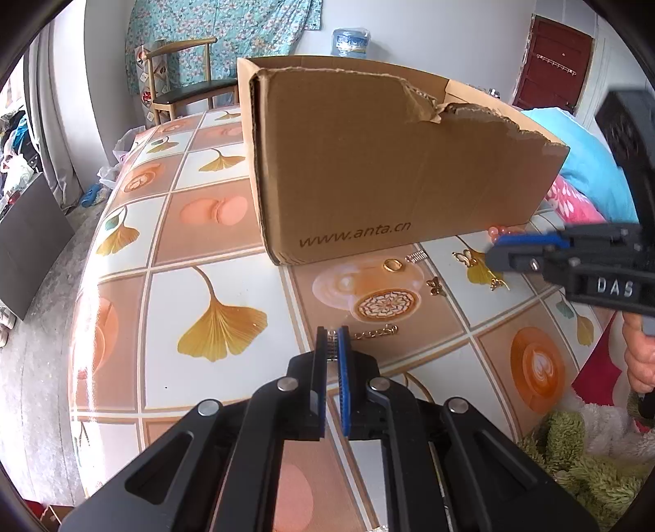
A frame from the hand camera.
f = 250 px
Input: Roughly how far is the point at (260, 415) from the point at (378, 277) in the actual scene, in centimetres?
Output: 12.2 centimetres.
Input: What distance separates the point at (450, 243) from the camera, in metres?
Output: 0.193 metres.
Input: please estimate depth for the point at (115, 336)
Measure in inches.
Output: 4.5 inches.
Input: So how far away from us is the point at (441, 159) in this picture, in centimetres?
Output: 12.4 centimetres.
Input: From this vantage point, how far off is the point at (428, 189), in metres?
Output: 0.142 metres.
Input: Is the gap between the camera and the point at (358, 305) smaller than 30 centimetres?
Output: Yes.
